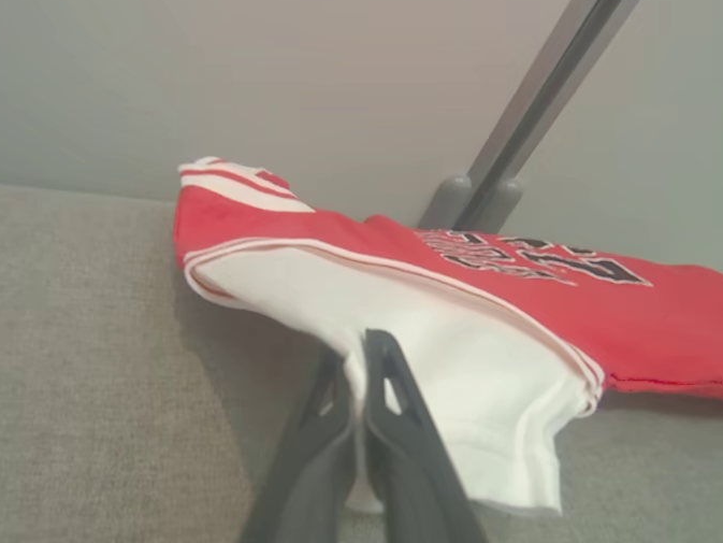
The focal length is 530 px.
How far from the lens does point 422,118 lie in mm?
518

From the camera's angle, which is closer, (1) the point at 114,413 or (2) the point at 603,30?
(1) the point at 114,413

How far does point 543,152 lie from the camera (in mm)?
592

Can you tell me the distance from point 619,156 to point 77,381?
0.615m

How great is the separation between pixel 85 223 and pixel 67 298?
45 millimetres

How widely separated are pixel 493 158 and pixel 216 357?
461 millimetres

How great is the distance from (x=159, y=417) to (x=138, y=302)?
5.1cm

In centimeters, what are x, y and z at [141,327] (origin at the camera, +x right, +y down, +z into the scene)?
(-8.0, 2.1, 19.1)

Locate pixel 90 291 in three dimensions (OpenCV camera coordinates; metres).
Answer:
(-0.101, 0.008, 0.197)

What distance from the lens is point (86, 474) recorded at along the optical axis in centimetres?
14.9

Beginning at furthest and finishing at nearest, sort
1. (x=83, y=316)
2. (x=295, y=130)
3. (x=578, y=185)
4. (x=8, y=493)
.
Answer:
(x=578, y=185) → (x=295, y=130) → (x=83, y=316) → (x=8, y=493)

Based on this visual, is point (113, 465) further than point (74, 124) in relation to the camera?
No

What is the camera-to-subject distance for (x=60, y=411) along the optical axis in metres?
0.159

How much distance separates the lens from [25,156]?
1.466 feet

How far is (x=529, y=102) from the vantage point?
0.538 meters

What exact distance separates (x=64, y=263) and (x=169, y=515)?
0.359 ft

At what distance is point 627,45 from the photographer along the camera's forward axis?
0.511 m

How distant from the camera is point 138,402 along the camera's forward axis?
169 mm

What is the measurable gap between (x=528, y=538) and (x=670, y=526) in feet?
0.231

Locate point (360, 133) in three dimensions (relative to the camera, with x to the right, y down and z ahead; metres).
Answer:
(0.000, -0.130, 0.512)

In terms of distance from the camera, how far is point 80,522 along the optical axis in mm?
139

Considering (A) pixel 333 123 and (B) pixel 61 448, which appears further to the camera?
(A) pixel 333 123

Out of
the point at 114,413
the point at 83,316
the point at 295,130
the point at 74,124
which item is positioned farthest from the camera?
the point at 295,130
